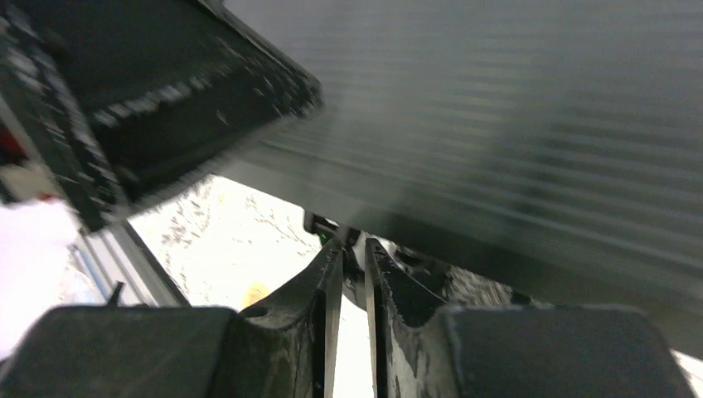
Ranking the spot at pixel (x=418, y=56) and the case seen at (x=513, y=117) by depth, the farther comes out as the spot at pixel (x=418, y=56).
Ranking the spot at pixel (x=6, y=211) and the spot at pixel (x=139, y=141) by depth, the farther comes out as the spot at pixel (x=6, y=211).
Ranking the spot at pixel (x=189, y=77) and the spot at pixel (x=66, y=191) by depth, the farther comes out as the spot at pixel (x=189, y=77).
The distance from the camera to the spot at pixel (x=179, y=150) is 9.3 centimeters.
In this image, the depth of the spot at pixel (x=606, y=283) is roughly 9.1 centimeters.
